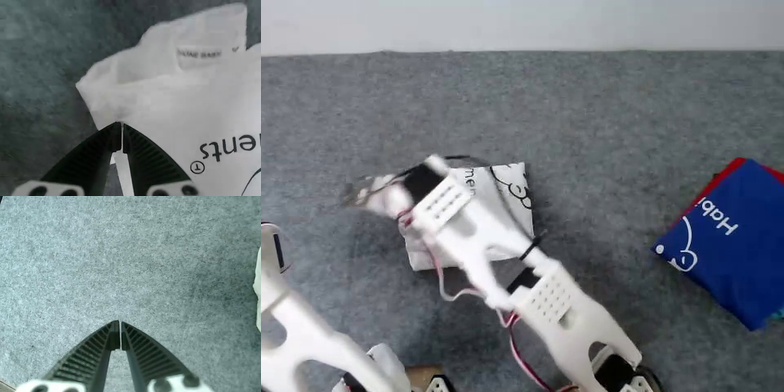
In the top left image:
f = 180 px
(1) Find the depth of the spot at <103, 163>.
Solution: 0.10 metres or so.
(2) Looking at this photo, what's the depth of the spot at <98, 28>?
Solution: It's about 0.13 metres away.
(3) Depth estimate for the spot at <35, 150>, please.
Solution: It's 0.17 metres away.
